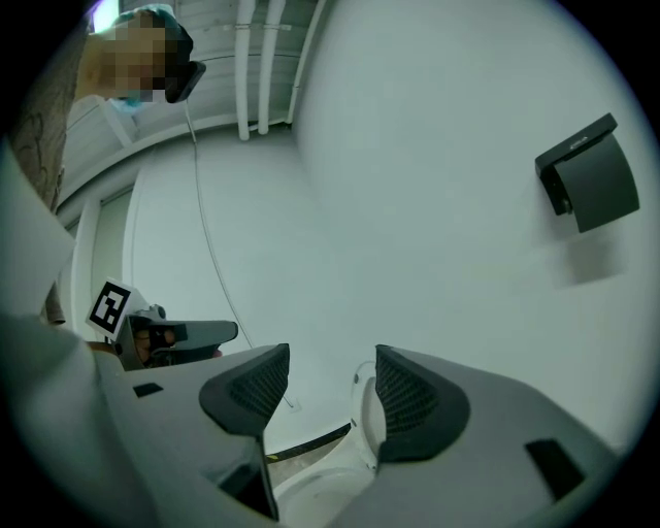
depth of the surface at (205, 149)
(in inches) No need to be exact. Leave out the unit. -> 41
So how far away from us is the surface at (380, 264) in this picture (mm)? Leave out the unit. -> 671
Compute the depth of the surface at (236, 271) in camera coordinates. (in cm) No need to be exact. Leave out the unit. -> 88
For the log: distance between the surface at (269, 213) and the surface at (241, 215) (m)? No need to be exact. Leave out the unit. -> 0.20
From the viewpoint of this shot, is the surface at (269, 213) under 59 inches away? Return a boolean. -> True
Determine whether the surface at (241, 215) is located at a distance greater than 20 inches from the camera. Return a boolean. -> True
